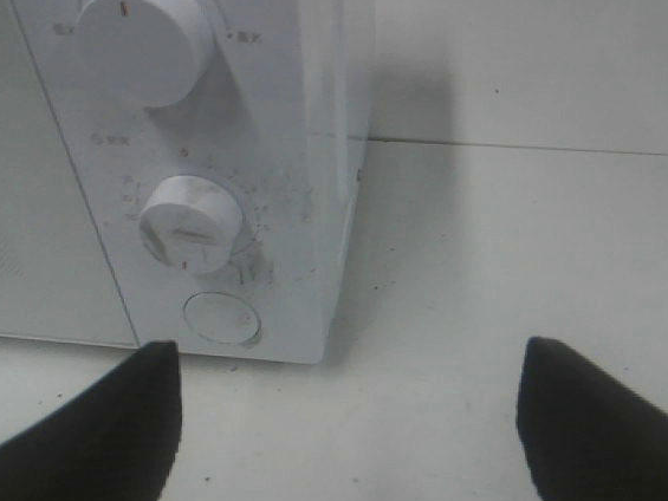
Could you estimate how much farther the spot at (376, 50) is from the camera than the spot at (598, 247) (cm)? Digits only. 24.6
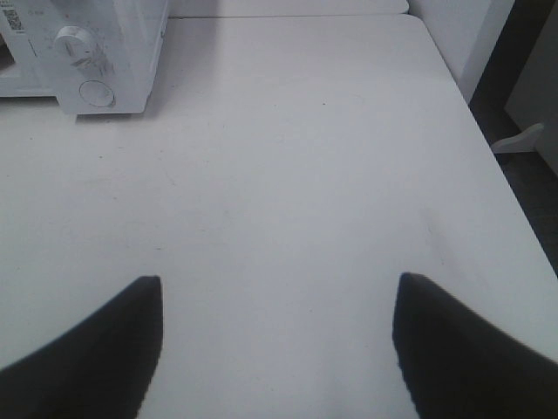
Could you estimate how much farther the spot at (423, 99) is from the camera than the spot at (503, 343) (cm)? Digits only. 48.2
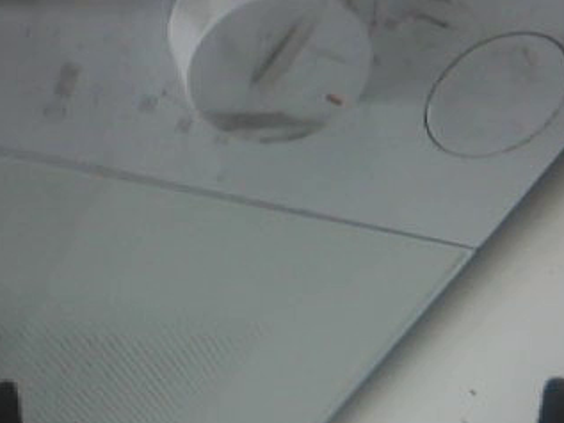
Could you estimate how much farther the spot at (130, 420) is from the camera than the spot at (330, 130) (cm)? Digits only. 6.4
